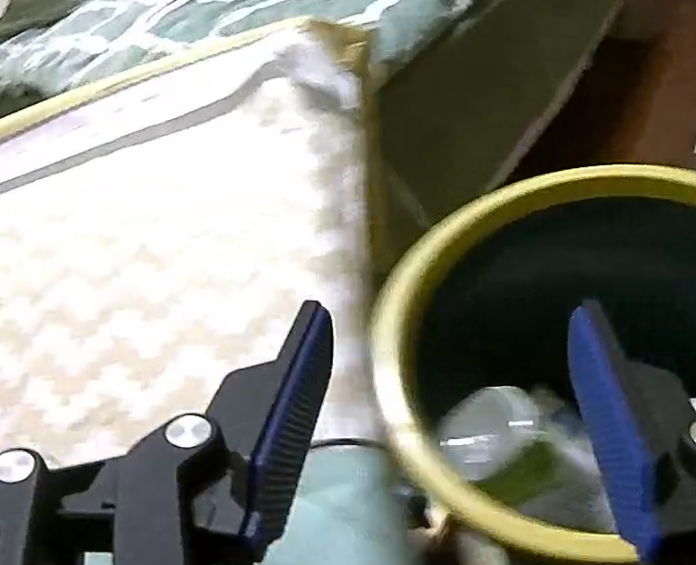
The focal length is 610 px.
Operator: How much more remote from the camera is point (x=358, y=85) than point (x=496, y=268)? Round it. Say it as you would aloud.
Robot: Thirteen centimetres
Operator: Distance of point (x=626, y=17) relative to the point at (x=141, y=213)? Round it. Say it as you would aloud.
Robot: Two hundred twenty-four centimetres
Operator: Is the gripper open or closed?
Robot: The gripper is open.
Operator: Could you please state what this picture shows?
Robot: The picture shows a black and blue gripper in front of a yellow-rimmed round container and a pale zigzag-patterned item with yellowish edging.
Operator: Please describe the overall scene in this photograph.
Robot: A round container with a yellow rim and a dark interior stands on the right, holding some clear and green items near its bottom. To the left lies a pale, flat item with a faint zigzag pattern and yellowish edging, with pale green patterned fabric behind it. Two black and blue gripper jaws extend into the view from the lower edge.
